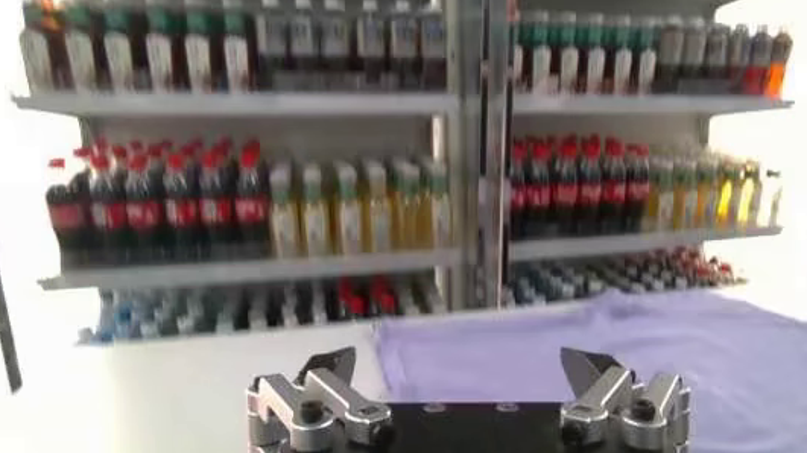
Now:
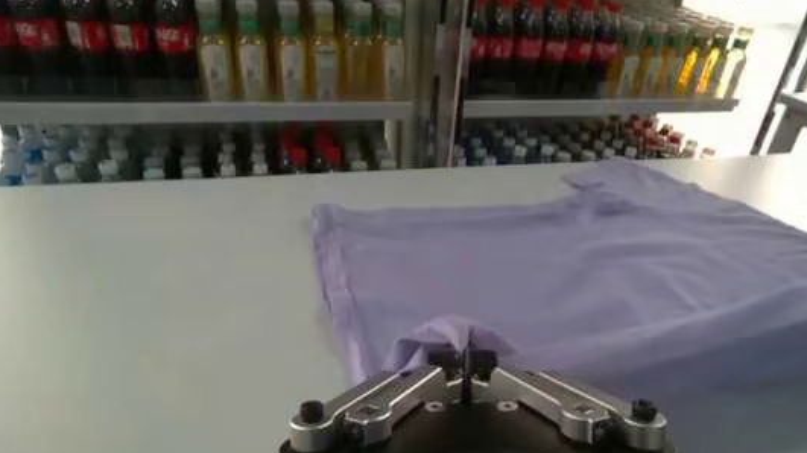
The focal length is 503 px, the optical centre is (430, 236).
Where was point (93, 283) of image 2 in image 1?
[176, 425]
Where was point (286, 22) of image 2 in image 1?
[345, 188]
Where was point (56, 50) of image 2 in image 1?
[156, 226]
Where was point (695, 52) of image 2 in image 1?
[729, 184]
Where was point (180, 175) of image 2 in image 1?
[247, 327]
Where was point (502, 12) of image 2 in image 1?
[537, 164]
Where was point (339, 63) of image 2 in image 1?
[392, 219]
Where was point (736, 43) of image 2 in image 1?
[768, 173]
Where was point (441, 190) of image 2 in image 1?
[489, 329]
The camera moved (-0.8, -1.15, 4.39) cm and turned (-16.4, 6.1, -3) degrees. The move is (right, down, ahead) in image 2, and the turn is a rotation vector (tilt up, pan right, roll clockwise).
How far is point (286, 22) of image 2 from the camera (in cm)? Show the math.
Match in image 1: (345, 188)
Lens distortion: small
Without the rotation = (345, 188) rotated by (16.4, -6.1, 3) degrees = (287, 24)
Disparity in y = 24 - 22 = 2 px, too small to triangulate
Estimated depth ≈ 99.3 cm
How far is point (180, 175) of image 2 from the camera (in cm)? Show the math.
Match in image 1: (247, 327)
Lens distortion: small
Without the rotation = (247, 327) rotated by (16.4, -6.1, 3) degrees = (184, 171)
Disparity in x = 184 - 180 = 4 px, too small to triangulate
Estimated depth ≈ 109.2 cm
